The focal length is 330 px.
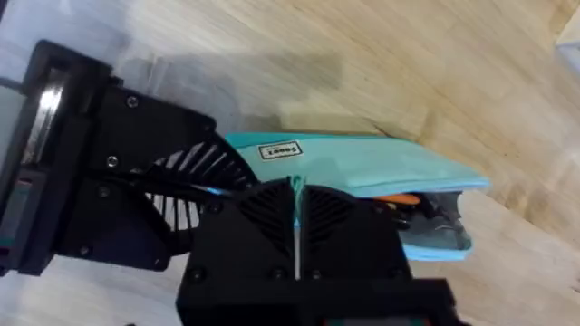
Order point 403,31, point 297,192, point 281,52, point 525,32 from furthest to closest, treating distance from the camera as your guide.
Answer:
1. point 525,32
2. point 403,31
3. point 281,52
4. point 297,192

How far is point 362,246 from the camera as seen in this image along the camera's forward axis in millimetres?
143

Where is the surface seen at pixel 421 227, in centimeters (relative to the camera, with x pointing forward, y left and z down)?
(29.5, -11.3, 6.2)

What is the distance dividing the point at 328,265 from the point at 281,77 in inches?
8.05

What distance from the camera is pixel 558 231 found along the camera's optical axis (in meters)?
0.42

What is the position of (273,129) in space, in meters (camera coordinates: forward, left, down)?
(0.307, 0.020, -0.027)

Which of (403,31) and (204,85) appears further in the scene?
(403,31)

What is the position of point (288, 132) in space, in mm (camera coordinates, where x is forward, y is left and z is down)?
(311, 5, -24)

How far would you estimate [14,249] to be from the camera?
15.1 centimetres

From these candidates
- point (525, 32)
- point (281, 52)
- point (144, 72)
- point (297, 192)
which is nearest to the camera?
point (297, 192)

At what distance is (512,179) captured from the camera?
0.39m

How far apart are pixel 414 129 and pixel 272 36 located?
17.1 centimetres

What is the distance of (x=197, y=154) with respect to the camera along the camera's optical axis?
189mm

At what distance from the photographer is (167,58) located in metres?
0.28

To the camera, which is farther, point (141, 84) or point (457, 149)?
point (457, 149)

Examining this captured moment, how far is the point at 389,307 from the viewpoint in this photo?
99 mm

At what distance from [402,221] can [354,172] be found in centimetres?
11.3

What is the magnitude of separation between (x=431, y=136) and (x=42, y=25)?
14.09 inches

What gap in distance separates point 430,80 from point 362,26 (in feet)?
0.30

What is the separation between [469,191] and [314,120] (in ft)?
0.66

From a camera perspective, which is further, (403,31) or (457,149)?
(457,149)

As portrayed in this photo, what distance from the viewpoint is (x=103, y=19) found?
259mm

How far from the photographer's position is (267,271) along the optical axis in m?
0.13
